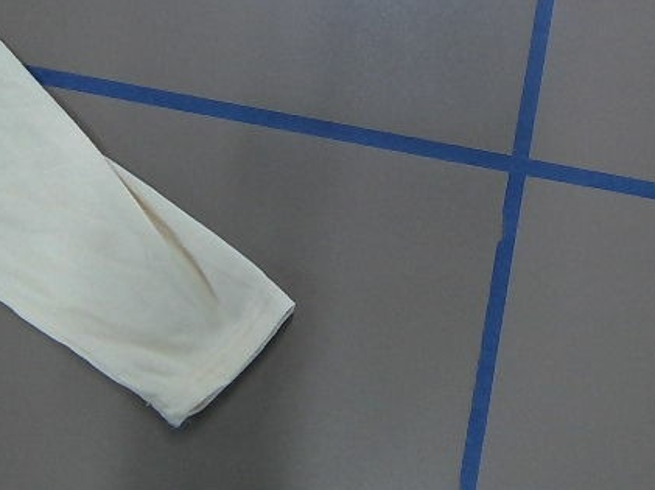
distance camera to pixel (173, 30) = 42.5 cm
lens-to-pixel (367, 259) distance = 41.4 cm
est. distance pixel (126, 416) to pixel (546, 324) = 24.1 cm
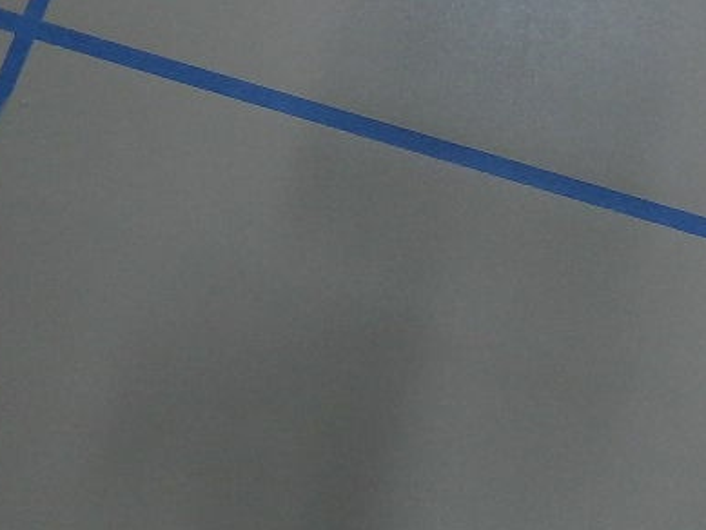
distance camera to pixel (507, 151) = 40.9 cm
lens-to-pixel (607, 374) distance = 39.6 cm
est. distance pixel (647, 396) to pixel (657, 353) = 2.1 cm
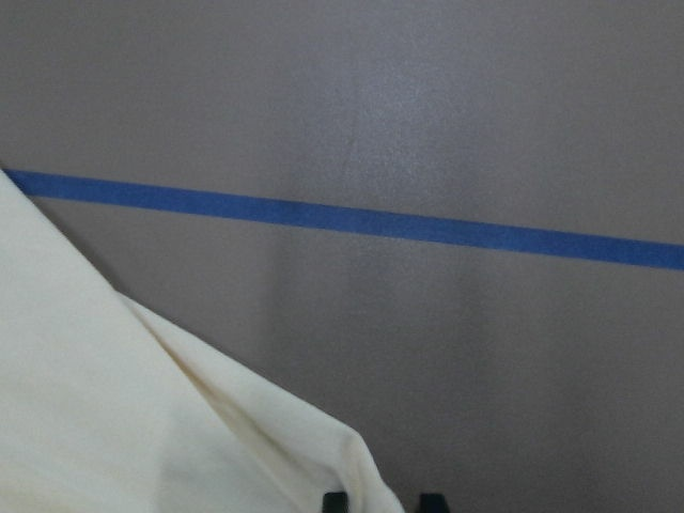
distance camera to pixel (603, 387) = 16.7 cm
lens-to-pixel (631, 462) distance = 16.0 cm
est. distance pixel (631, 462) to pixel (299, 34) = 20.8 cm
